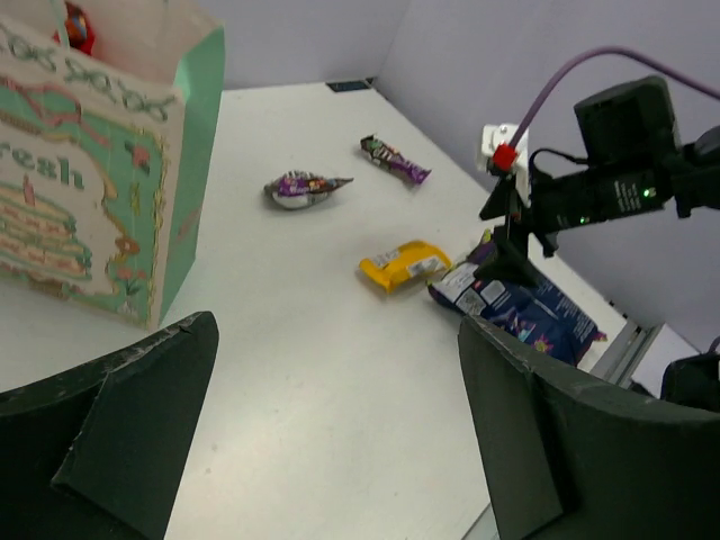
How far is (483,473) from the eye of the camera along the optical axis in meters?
0.466

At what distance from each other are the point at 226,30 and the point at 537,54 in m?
0.512

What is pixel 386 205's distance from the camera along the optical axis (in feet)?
2.282

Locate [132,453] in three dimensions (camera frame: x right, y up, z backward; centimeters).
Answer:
(-4.8, -3.9, -9.5)

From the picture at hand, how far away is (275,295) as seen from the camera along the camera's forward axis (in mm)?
514

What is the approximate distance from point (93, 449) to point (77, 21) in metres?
0.402

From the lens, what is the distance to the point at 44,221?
340mm

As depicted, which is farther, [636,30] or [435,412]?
[636,30]

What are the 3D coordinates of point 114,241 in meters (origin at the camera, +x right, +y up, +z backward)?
(-0.189, 0.026, -0.349)

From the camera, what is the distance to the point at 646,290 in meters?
0.755

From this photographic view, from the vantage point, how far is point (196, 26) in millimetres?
338

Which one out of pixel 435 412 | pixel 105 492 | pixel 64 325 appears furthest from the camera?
pixel 435 412

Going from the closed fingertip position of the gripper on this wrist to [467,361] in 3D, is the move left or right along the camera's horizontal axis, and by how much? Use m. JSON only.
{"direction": "right", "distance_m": 0.042}

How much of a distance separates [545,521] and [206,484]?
0.352m

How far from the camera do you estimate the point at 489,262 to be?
493 millimetres

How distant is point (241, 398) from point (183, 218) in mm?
179

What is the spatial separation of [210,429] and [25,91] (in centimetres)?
29.2

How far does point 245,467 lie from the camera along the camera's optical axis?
1.273ft

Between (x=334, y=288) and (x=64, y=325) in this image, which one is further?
(x=334, y=288)

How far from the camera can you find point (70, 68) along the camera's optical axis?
25.2 cm

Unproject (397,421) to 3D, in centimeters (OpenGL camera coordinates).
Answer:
(4.9, -15.6, -46.9)

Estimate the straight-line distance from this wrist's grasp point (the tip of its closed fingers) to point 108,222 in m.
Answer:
0.265

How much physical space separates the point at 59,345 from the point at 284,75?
61.1 cm

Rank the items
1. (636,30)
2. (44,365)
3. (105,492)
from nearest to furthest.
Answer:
(105,492)
(44,365)
(636,30)

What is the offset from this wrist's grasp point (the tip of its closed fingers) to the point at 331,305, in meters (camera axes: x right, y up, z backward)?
(-0.019, -0.021, -0.384)

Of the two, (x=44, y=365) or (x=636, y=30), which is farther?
(x=636, y=30)

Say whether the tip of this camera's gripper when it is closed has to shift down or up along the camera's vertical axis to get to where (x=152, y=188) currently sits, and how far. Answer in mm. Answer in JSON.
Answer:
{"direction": "up", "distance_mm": 77}
